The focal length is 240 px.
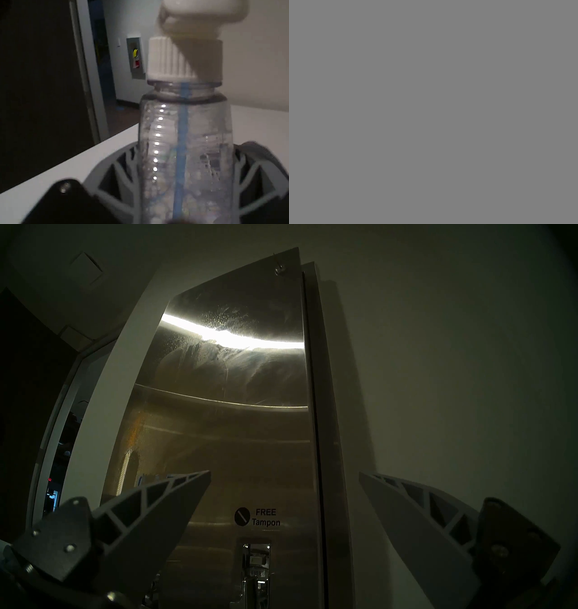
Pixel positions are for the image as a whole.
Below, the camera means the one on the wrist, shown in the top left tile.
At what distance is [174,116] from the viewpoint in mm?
96

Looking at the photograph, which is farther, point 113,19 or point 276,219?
point 113,19

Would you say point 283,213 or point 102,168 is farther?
point 102,168

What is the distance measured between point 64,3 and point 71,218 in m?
1.44

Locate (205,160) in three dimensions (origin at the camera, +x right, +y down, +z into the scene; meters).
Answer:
(0.024, 0.020, 0.094)

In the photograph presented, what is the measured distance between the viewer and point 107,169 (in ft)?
0.34

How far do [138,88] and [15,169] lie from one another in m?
2.65

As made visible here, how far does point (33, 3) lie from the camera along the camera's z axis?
1.17 metres

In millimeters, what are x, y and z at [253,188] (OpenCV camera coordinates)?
(42, 31, 90)

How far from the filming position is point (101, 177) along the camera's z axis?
0.318 ft

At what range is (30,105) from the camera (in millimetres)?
1259

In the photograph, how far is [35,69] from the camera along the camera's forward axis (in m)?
1.25

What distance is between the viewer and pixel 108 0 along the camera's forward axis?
356.3cm

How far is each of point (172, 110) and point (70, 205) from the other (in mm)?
49

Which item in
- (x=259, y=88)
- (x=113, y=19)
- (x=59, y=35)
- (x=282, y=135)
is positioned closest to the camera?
(x=282, y=135)

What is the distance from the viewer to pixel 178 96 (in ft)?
0.32

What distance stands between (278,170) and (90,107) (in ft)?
4.91

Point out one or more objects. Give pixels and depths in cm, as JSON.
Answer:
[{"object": "cleaner bottle", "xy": [186, 133], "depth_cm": 9.4}]
